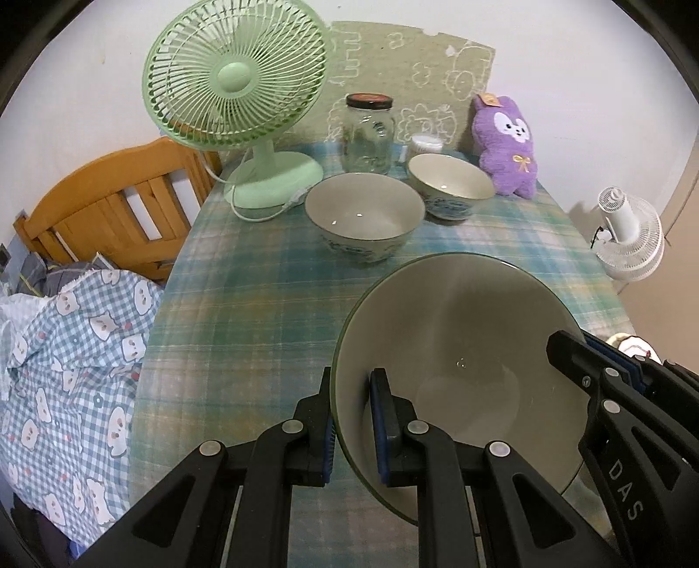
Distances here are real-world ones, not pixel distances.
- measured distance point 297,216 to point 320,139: 9.5 inches
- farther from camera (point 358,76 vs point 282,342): point 358,76
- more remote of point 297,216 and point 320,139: point 320,139
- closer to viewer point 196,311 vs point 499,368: point 499,368
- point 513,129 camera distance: 13.8 inches
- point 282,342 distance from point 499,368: 7.4 inches
